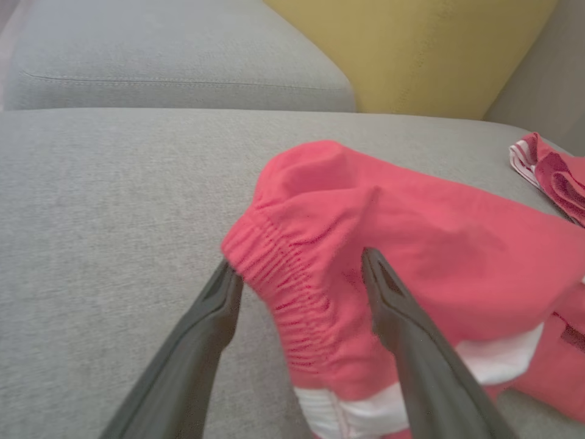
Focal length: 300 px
1. Give the depth of the point at [222, 125] relative to the camera.
1) 287 millimeters
2) 134 millimeters
1
2. What is the depth value of the point at [565, 217]?
1) 571 millimeters
2) 286 millimeters
2
3. Find which of the point at [580, 164] and the point at [451, 46] lies farther from the camera.
1) the point at [451, 46]
2) the point at [580, 164]
1
4. Can you see whether the point at [123, 285] or the point at [529, 317] is farther from the camera?
1) the point at [123, 285]
2) the point at [529, 317]
1
5. Give me the range from the camera to the point at [288, 411].
1) 35 millimeters
2) 125 millimeters
3) 66 millimeters
4) 236 millimeters
2
6. The point at [222, 125] and the point at [565, 217]: distance?
1) 168 millimeters
2) 353 millimeters
2
7. Determine the distance from the point at [580, 164] to the point at [123, 285].
1) 436 millimeters
2) 253 millimeters
1
8. What distance is there between the point at [529, 317] and the point at [288, 411]?
1) 443 millimeters
2) 891 millimeters
3) 109 millimeters
4) 220 millimeters
3
